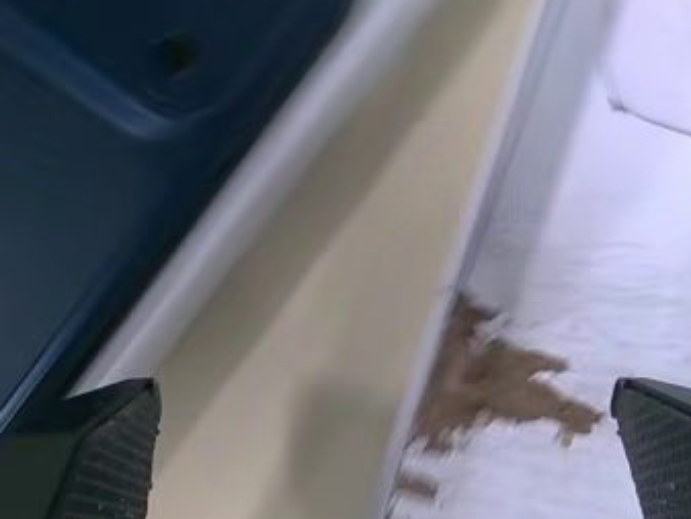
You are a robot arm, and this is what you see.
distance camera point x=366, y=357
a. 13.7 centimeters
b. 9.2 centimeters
a
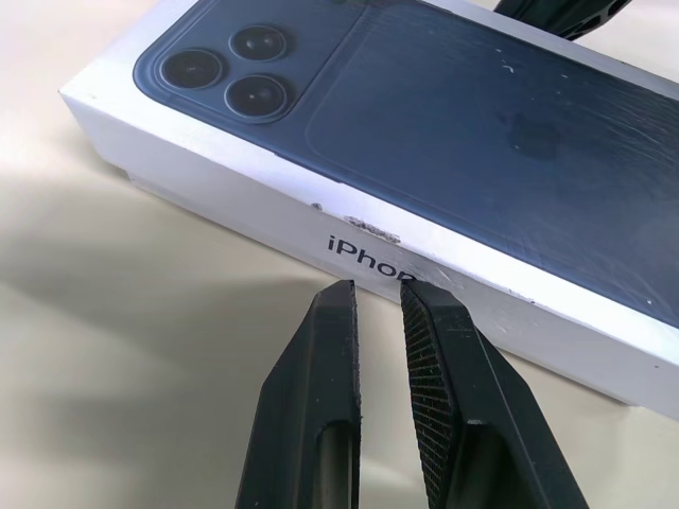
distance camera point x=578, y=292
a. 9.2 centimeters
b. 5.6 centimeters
a
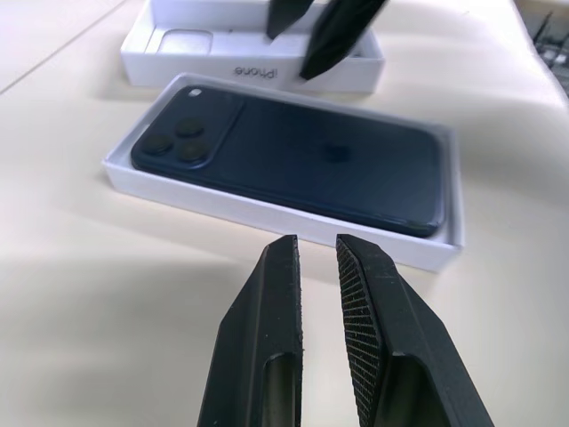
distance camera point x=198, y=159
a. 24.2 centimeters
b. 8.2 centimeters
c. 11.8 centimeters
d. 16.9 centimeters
d
